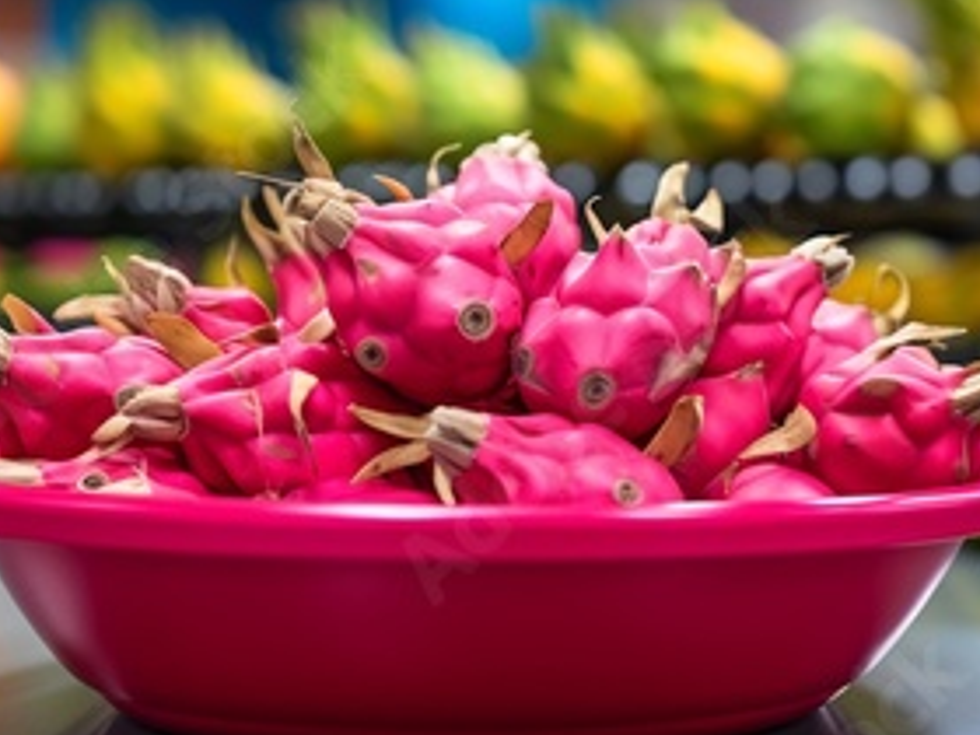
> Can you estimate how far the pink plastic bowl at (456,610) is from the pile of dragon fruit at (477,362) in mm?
96 mm
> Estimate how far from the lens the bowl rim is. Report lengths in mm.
1058 mm
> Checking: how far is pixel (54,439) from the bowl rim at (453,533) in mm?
201 mm
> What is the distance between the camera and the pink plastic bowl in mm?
1084 mm
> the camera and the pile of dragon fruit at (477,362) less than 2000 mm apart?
yes
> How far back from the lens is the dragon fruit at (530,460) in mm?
1088 mm
